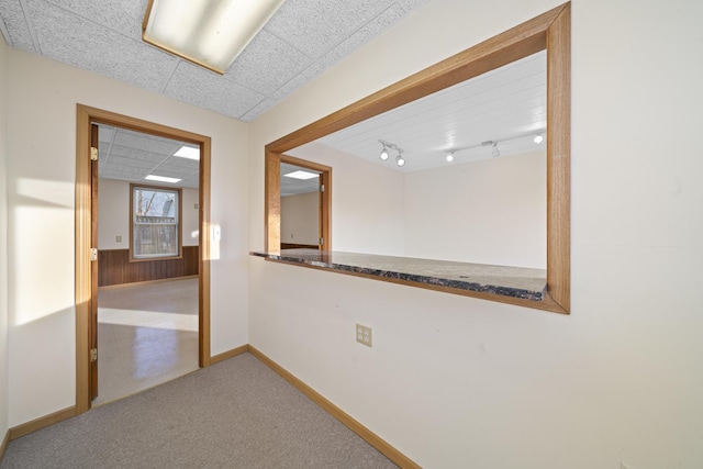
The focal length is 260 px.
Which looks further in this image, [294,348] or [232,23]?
[294,348]

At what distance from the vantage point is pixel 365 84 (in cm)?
158

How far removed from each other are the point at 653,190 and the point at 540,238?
3.21 meters

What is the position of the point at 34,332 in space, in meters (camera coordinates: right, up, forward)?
(-2.04, -0.63, 1.69)

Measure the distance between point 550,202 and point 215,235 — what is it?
2575 millimetres

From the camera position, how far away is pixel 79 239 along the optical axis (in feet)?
6.03

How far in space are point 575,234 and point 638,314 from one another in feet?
0.93

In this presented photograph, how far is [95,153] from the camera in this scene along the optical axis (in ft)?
6.49

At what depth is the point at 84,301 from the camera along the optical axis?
186 cm

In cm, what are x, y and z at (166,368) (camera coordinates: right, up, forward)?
(-173, -125, 246)

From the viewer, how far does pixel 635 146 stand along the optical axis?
80cm

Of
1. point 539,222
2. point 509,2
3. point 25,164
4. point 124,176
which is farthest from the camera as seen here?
point 124,176

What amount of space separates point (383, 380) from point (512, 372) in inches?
28.7

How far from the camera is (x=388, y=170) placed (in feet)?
14.4

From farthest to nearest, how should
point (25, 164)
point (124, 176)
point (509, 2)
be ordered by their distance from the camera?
point (124, 176) > point (25, 164) > point (509, 2)

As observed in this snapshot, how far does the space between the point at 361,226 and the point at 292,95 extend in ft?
6.80

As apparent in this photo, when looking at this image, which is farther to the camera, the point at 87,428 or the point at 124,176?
the point at 124,176

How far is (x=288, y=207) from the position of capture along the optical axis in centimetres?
814

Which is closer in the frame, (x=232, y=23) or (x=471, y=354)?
(x=471, y=354)

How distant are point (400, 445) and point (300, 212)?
671cm

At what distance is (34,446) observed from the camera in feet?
5.14

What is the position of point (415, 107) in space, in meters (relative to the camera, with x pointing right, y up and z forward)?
(0.56, 1.10, 2.27)

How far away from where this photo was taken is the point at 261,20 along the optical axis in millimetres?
1350
